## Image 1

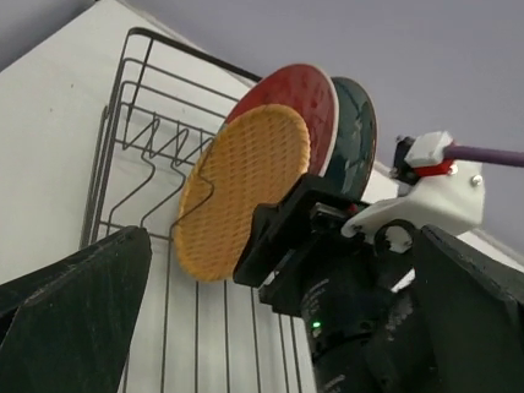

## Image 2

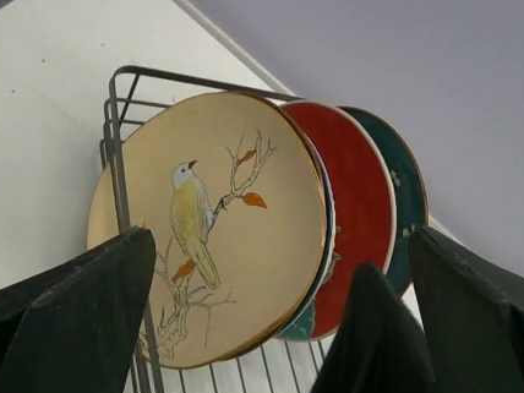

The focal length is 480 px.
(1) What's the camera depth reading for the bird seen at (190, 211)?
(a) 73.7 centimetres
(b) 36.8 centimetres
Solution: b
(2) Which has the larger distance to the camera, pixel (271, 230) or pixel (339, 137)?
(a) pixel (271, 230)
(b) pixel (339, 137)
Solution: b
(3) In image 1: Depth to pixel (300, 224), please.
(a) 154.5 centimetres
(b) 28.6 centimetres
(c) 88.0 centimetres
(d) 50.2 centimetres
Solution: b
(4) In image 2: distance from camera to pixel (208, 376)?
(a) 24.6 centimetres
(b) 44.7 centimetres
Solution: b
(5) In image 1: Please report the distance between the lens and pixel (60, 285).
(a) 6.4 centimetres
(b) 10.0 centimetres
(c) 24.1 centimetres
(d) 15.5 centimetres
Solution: b
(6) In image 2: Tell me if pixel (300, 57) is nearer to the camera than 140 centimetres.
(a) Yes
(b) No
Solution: a
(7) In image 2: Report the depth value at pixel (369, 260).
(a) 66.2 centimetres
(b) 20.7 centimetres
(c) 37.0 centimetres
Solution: c
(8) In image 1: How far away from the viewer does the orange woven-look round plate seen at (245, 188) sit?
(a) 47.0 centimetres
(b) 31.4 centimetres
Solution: a
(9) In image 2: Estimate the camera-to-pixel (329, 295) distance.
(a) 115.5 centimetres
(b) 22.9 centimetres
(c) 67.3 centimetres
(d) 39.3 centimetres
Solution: d
